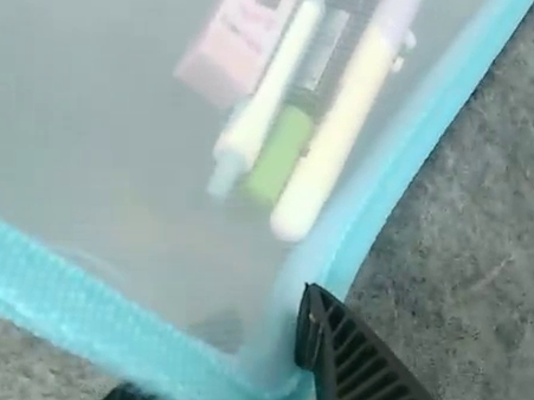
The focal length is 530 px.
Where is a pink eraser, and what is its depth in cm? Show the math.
Location: (222, 66)
Endpoints: (220, 3), (277, 40)
Apparent size = sqrt((277 - 220)^2 + (40 - 3)^2) = 68 px
True size: about 2.0 cm
Distance = focal length * true size / apparent size = 530 * 2.0 / 68 = 15.6 cm
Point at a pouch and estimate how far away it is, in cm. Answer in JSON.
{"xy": [95, 207], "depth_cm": 14.9}
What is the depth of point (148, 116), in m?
0.152
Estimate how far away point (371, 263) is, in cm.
17.7
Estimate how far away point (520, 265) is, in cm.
18.7
